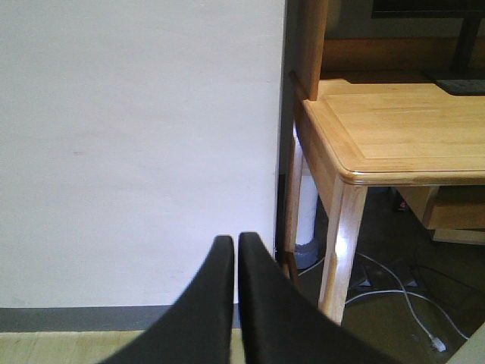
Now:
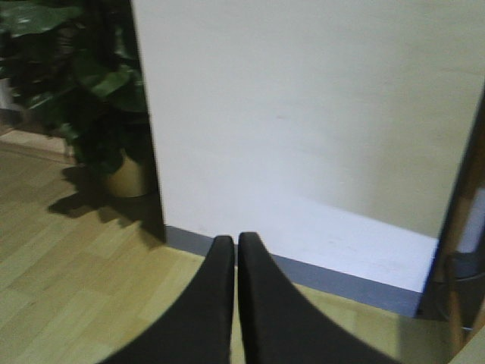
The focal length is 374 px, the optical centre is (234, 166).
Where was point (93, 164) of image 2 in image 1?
out of view
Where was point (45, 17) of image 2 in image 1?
out of view
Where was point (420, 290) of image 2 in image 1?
hidden
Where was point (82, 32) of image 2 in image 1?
out of view
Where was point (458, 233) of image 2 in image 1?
[294, 230]
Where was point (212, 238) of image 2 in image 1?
[34, 308]
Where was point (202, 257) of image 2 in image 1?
[28, 332]
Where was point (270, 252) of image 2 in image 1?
[110, 305]
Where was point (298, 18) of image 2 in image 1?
[63, 34]
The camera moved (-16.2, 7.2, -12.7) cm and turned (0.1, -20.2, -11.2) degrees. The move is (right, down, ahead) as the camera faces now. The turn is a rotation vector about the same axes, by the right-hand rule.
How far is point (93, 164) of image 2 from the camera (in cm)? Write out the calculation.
Same point in image 1: out of view, so can't triangulate
Depth ~ 152.7 cm
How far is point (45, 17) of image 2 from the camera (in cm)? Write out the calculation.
Same point in image 1: out of view, so can't triangulate
Depth ~ 113.6 cm
